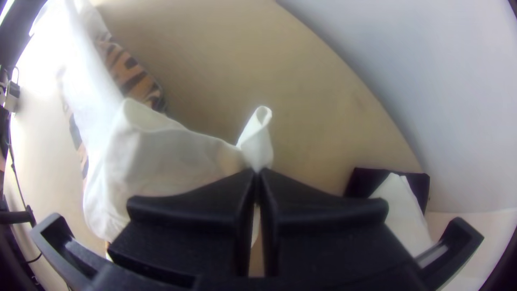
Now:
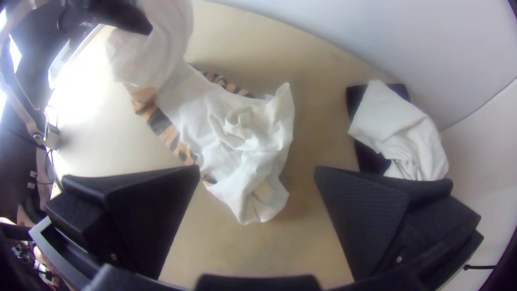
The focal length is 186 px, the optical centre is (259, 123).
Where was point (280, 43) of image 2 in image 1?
[281, 55]
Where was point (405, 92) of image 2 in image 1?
[425, 190]
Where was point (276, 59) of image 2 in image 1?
[263, 82]
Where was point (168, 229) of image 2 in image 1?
on the gripper
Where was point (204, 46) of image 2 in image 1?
[166, 27]
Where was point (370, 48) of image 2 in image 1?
[406, 99]
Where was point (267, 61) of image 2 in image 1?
[246, 80]
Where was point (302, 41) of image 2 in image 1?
[318, 62]
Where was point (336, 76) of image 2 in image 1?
[348, 141]
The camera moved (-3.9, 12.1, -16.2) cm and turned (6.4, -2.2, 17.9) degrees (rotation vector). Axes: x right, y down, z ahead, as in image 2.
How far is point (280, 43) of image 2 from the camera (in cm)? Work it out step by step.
Same point in image 1: (281, 55)
Lens distortion: too large to triangulate
Depth ≈ 43.2 cm
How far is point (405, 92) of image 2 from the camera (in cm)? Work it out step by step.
Same point in image 1: (425, 190)
Lens distortion: too large to triangulate
Depth ≈ 35.2 cm
